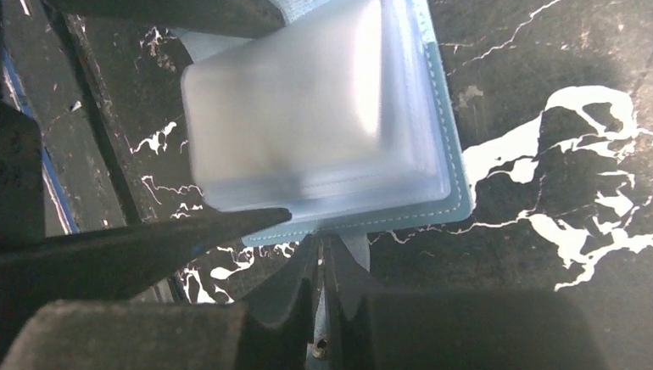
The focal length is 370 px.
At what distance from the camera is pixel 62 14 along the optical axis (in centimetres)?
21.9

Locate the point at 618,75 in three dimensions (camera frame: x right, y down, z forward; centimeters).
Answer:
(7.8, -2.9, 9.8)

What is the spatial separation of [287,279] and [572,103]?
93mm

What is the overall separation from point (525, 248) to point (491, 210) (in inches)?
0.62

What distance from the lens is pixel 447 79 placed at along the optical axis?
0.119m

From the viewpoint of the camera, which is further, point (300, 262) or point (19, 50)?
point (19, 50)

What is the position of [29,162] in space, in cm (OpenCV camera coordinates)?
(-8.4, -0.6, 10.2)

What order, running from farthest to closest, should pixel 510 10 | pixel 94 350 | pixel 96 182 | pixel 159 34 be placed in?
pixel 96 182 → pixel 159 34 → pixel 510 10 → pixel 94 350

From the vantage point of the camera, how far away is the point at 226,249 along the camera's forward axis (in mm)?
187

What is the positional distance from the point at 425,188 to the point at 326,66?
0.173ft

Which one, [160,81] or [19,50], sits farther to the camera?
[19,50]

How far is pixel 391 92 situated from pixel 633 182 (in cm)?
7.2

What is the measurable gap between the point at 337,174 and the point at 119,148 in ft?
0.519

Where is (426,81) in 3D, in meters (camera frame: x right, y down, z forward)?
(0.032, -0.033, 0.118)

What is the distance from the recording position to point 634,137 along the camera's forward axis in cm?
9.9

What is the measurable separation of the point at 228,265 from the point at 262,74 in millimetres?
101

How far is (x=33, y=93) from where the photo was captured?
0.255m

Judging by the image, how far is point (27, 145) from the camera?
0.338ft

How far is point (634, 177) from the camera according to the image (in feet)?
0.330

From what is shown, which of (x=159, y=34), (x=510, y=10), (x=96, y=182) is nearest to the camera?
(x=510, y=10)

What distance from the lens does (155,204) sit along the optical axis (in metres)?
0.209

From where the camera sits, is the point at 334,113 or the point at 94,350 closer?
the point at 94,350

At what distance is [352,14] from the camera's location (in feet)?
0.396
